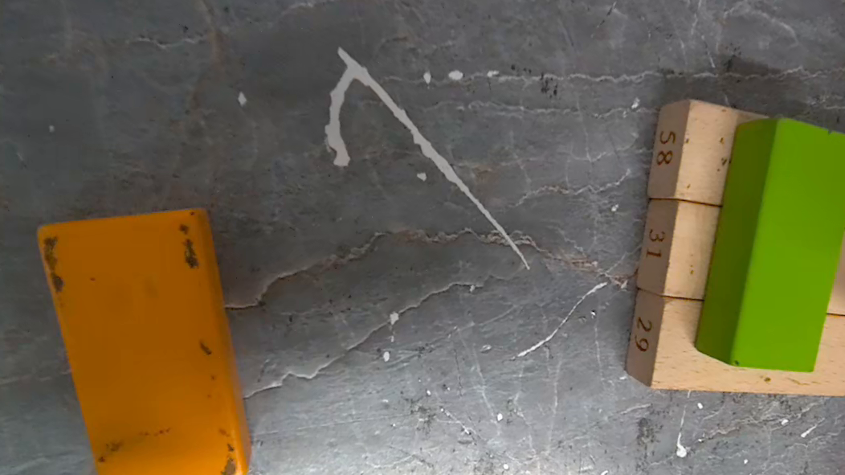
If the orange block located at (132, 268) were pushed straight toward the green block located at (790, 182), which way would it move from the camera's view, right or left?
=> right
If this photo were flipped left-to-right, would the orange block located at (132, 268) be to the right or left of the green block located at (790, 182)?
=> right
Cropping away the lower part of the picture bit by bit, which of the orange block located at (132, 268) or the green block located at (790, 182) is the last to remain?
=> the green block
